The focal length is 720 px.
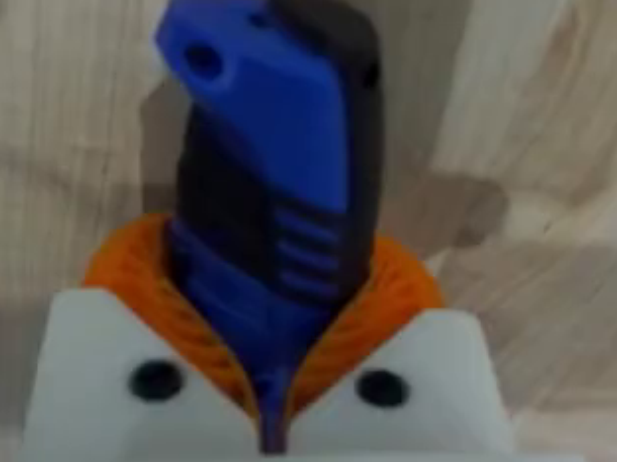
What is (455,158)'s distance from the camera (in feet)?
0.62

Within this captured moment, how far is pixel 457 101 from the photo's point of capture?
179 mm

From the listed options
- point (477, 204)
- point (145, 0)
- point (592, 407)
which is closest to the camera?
point (145, 0)

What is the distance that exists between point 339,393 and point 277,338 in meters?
0.03

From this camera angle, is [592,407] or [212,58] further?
[592,407]

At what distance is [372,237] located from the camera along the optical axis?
172 mm

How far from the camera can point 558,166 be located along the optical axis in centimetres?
19.0

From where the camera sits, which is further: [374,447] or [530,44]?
[530,44]

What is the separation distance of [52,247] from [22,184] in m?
0.02

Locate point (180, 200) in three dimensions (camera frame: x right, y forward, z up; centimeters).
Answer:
(-3.1, 17.1, 0.7)

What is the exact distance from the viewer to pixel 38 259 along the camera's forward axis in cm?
21.1

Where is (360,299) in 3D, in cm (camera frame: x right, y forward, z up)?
(1.2, 17.2, -1.6)

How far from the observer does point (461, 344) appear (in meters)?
0.16

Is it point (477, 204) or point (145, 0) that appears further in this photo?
point (477, 204)

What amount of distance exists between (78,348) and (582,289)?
0.470 ft

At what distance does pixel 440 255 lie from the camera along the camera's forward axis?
0.685ft

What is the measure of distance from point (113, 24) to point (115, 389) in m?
0.08

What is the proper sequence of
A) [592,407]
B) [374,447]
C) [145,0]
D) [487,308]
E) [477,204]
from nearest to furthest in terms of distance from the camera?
1. [374,447]
2. [145,0]
3. [477,204]
4. [487,308]
5. [592,407]

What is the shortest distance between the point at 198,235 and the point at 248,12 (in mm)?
53

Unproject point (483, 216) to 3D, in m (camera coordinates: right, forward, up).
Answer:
(0.047, 0.200, 0.004)

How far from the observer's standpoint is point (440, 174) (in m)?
0.19

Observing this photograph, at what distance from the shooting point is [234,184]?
0.16 meters

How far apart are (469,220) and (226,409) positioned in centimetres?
9.5
